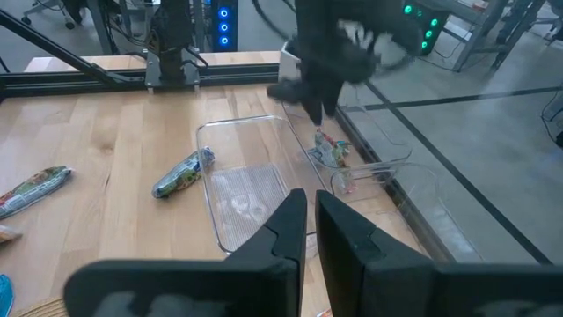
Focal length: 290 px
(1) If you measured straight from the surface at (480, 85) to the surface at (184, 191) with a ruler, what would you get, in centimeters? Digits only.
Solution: 376.2
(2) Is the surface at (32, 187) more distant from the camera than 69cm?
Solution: no
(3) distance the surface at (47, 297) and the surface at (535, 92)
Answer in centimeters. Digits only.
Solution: 442.4
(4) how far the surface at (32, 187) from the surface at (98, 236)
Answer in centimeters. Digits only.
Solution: 14.6
